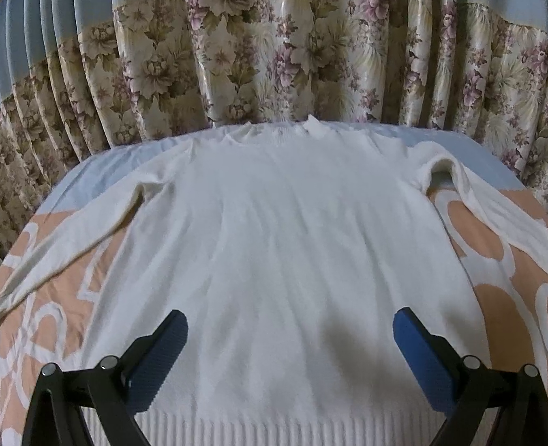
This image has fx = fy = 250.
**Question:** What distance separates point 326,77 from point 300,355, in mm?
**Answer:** 690 mm

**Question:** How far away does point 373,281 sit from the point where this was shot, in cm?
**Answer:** I'd estimate 19.8 cm.

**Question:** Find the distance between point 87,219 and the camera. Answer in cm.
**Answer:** 31.6 cm.

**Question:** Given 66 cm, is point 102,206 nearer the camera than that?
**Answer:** yes

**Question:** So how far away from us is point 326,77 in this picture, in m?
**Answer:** Around 0.610 m.

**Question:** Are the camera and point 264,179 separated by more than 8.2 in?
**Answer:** yes

